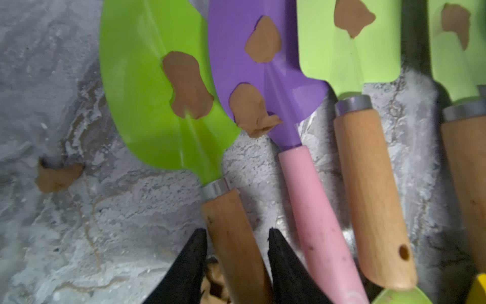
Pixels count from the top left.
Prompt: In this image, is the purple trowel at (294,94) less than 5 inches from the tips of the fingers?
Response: yes

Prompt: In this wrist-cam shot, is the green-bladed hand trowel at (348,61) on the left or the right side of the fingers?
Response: right

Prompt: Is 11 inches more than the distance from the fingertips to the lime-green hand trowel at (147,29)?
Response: yes

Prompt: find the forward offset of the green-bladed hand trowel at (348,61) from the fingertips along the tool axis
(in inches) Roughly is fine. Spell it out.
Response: two inches

